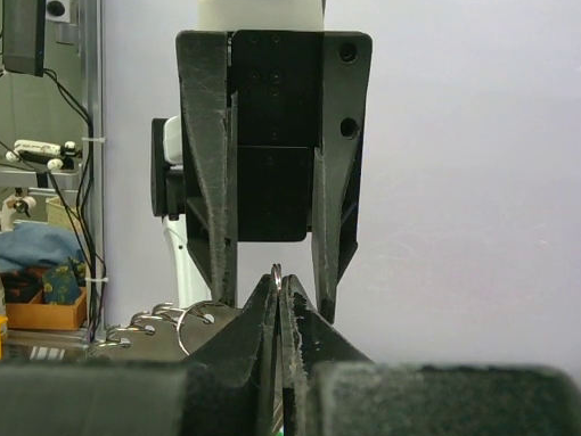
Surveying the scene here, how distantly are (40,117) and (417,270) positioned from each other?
6.955ft

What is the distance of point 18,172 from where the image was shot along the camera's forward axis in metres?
0.754

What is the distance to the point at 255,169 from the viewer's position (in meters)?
0.215

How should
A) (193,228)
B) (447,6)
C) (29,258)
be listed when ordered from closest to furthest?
1. (193,228)
2. (447,6)
3. (29,258)

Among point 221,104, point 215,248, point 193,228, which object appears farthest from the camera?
point 193,228

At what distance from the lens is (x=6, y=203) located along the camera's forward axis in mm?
1266

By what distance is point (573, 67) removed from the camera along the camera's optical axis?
0.752 m

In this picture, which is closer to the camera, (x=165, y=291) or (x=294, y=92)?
(x=294, y=92)

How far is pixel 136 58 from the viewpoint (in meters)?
0.740

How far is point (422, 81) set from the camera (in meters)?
0.757

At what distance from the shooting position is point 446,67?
0.752 meters

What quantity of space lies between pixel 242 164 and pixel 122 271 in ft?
2.314

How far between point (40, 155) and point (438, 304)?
5.322 feet

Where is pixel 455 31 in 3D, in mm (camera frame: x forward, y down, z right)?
(737, -306, 269)

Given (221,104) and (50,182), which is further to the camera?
(50,182)

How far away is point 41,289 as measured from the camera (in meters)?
0.874

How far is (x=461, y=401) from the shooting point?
0.032 metres

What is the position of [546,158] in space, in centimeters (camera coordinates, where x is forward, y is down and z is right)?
(79.2, -10.5, 45.2)

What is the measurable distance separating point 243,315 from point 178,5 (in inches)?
28.93

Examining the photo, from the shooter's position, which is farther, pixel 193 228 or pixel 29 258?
pixel 29 258

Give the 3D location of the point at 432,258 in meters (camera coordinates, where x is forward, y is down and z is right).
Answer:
(0.841, 0.077, 0.266)

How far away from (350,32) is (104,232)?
0.738m
